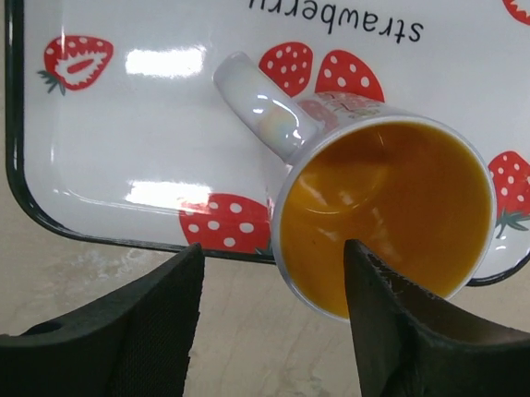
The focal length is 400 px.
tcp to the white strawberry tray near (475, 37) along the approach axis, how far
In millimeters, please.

154

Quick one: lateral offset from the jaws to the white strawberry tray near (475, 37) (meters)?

right 0.121

